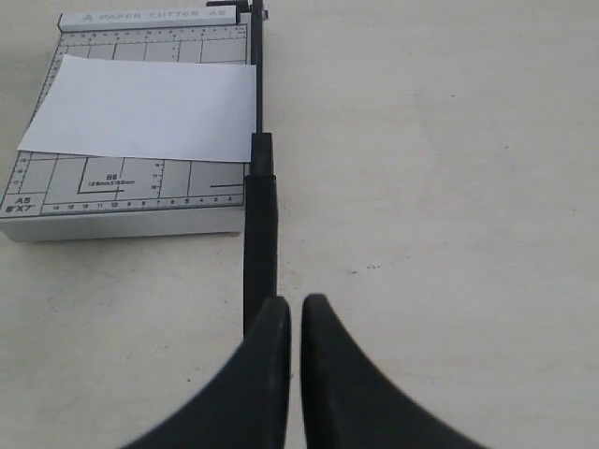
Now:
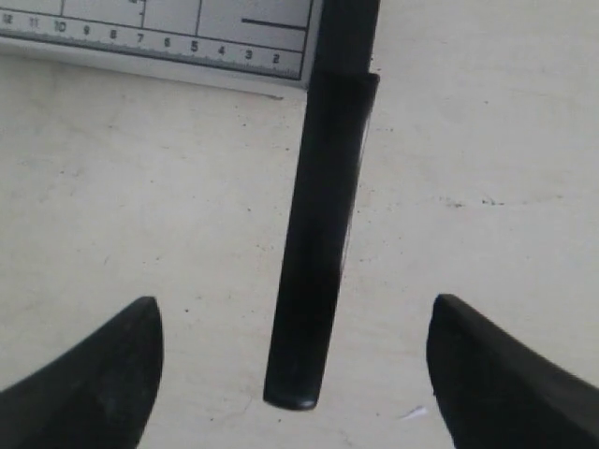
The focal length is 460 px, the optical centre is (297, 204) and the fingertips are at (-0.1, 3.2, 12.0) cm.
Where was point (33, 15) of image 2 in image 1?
[100, 202]
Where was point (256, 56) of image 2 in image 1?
[220, 199]
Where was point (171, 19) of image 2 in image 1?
[174, 192]
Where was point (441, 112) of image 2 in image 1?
[329, 226]
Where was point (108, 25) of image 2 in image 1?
[140, 200]
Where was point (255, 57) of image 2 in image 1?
[219, 200]
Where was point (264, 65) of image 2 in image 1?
[224, 202]
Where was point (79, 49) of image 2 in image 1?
[124, 212]
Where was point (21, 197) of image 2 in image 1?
[71, 325]
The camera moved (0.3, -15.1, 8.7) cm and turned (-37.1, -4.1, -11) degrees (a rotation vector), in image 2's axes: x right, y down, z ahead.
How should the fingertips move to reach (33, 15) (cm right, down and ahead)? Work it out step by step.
Same point in image 1: (100, 202)
Lens distortion: small
With the camera's turn undone = (100, 202) rotated by (37.1, 4.1, 11) degrees = (128, -190)
Shift in y = -190 − 15 = -205 px
Pixels from centre = -190 − 204 = -394 px
Depth = (focal length × move down − pixels from centre × move ahead) ÷ shift = (460 × (-15.1) − (-394) × 8.7) ÷ (-205) = (-6946 − (-3427.8)) ÷ (-205) = -3518.2 ÷ (-205) = 17.2 cm
Right of the camera = (x − centre x) × depth ÷ focal length = (33 − 297) × 17.2 ÷ 460 = -9.9 cm
Down from the camera = (y − centre y) × depth ÷ focal length = (15 − 204) × 17.2 ÷ 460 = -7.1 cm
From the fingertips = (right, down, depth) − fingertips = (-9.9, -7.1, 17.2) − (-0.1, 3.2, 12.0) = (-9.8, -10.3, 5.2) cm
Would the fingertips close on that exact spot? no
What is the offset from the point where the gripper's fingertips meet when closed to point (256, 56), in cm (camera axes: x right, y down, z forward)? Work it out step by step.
Same point in image 1: (220, 199)
Lens distortion: small
With the camera's turn undone = (220, 199) rotated by (37.1, 4.1, 11) degrees = (276, -165)
Shift in y = -165 − 56 = -221 px
Pixels from centre = -165 − 204 = -369 px
Depth = (focal length × move down − pixels from centre × move ahead) ÷ shift = (460 × (-15.1) − (-369) × 8.7) ÷ (-221) = (-6946 − (-3210.3)) ÷ (-221) = -3735.7 ÷ (-221) = 16.9 cm
Right of the camera = (x − centre x) × depth ÷ focal length = (256 − 297) × 16.9 ÷ 460 = -1.5 cm
Down from the camera = (y − centre y) × depth ÷ focal length = (56 − 204) × 16.9 ÷ 460 = -5.4 cm
From the fingertips = (right, down, depth) − fingertips = (-1.5, -5.4, 16.9) − (-0.1, 3.2, 12.0) = (-1.4, -8.6, 4.9) cm
Would the fingertips close on that exact spot? no
